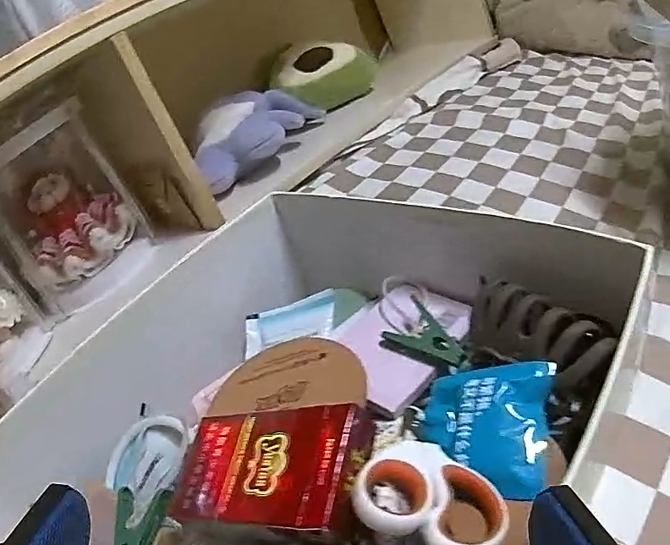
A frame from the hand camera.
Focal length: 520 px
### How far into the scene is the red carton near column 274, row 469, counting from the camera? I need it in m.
The red carton near column 274, row 469 appears at a camera distance of 0.203 metres.

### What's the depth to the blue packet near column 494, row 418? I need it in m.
Relative to the camera, the blue packet near column 494, row 418 sits at a depth of 0.217 metres.

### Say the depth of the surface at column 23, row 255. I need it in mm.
Relative to the camera, the surface at column 23, row 255 sits at a depth of 509 millimetres.

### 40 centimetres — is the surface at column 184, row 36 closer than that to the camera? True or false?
false

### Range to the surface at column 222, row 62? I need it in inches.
The camera sees the surface at column 222, row 62 at a depth of 32.1 inches.

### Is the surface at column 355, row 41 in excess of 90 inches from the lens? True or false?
false

